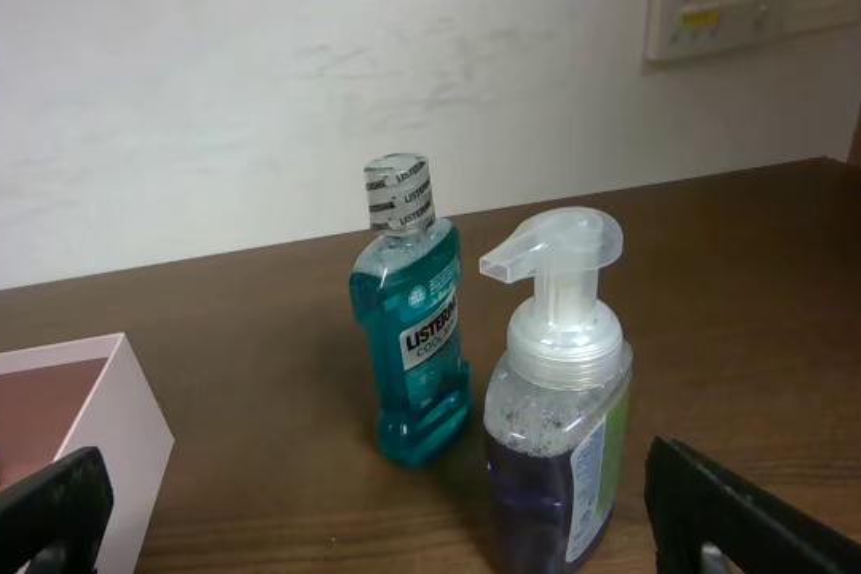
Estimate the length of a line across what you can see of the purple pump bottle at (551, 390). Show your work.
True span ~ 5.2 cm
Opposite edges: (486, 392), (626, 389)
Span in pixels = sqrt((626 - 486)**2 + (392 - 389)**2) = 140 px
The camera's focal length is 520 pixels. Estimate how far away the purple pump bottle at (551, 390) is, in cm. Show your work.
Distance from the camera = focal length * true span / span in pixels = 520 * 5.2 / 140 = 19.3 cm
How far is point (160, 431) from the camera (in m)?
0.339
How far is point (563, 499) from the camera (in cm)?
20.2
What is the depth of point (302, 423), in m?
0.357
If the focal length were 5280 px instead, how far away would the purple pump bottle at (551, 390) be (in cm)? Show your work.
Distance from the camera = focal length * true span / span in pixels = 5280 * 5.2 / 140 = 196.1 cm
